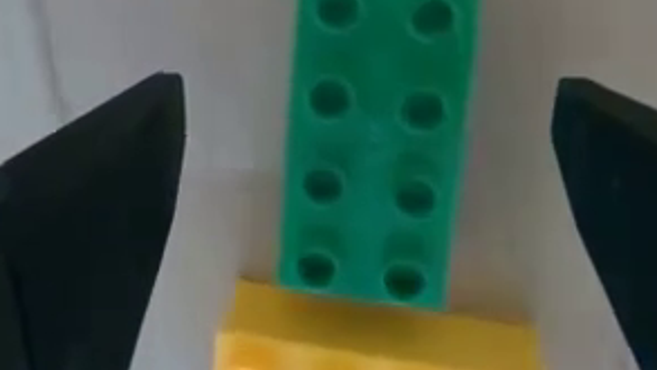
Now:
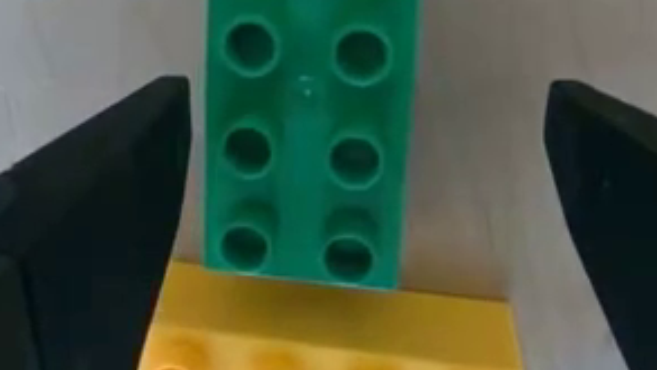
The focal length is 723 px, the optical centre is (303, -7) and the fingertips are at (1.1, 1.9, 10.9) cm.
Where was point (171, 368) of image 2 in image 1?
out of view
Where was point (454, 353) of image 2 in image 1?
[489, 366]
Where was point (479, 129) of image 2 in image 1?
[517, 176]
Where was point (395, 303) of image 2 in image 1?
[443, 323]
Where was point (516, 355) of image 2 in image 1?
[543, 369]
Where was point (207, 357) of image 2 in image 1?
[276, 363]
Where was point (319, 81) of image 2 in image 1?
[386, 131]
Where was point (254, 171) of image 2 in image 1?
[326, 203]
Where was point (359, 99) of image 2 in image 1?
[419, 148]
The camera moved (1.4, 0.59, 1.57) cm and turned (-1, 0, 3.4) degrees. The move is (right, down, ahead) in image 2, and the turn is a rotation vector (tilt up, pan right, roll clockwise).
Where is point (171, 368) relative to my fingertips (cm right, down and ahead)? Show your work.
Match in image 1: out of view, so can't triangulate
Depth ≈ 12.0 cm
Right of the camera = (x - centre x) × depth / focal length = (171 - 303) × 12.0 / 723 = -2.2 cm
Down from the camera = (y - centre y) × depth / focal length = (368 - (-7)) × 12.0 / 723 = 6.2 cm
From the fingertips = (right, down, depth) - fingertips = (-2.2, 6.2, 12.0) - (1.1, 1.9, 10.9) = (-3.3, 4.3, 1.1) cm
Would closing now pinch that exact spot? no
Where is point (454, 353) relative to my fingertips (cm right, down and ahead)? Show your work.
Match in image 1: (489, 366)
Lens distortion: small
Without the rotation = (489, 366) rotated by (1, 0, -3.4) degrees = (509, 339)
Parallax in x = 509 - 454 = 55 px
Pixels from centre = 509 - 303 = 206 px
Depth = (focal length × move right - pixels from centre × move ahead) / parallax = (723 × 1.4 - 206 × 1.57) / 55 = (1012.2 - 323.42) / 55 = 688.78 / 55 = 12.5 cm
Right of the camera = (x - centre x) × depth / focal length = (454 - 303) × 12.5 / 723 = 2.6 cm
Down from the camera = (y - centre y) × depth / focal length = (353 - (-7)) × 12.5 / 723 = 6.2 cm
From the fingertips = (right, down, depth) - fingertips = (2.6, 6.2, 12.5) - (1.1, 1.9, 10.9) = (1.5, 4.3, 1.6) cm
Would closing now pinch that exact spot? no
